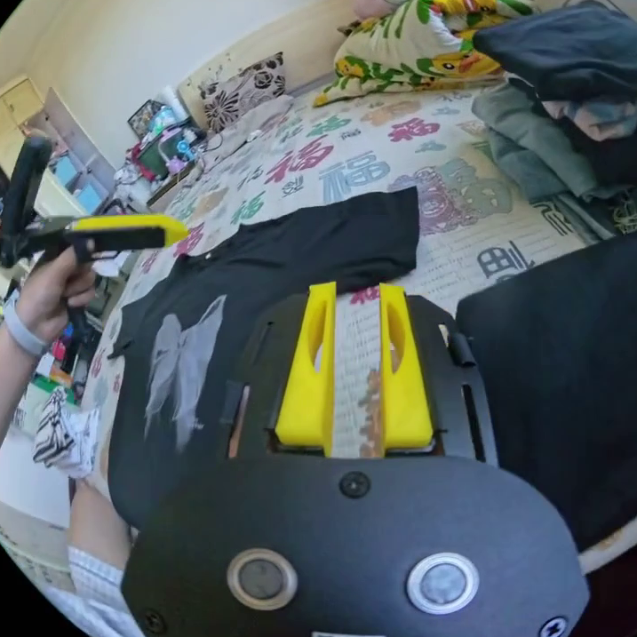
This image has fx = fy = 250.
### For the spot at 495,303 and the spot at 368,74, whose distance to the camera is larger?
the spot at 368,74

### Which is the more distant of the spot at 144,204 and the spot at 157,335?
the spot at 144,204

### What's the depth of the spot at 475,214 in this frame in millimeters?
242 mm

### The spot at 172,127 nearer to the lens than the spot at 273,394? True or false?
false

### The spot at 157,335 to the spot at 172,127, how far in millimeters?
1623 mm

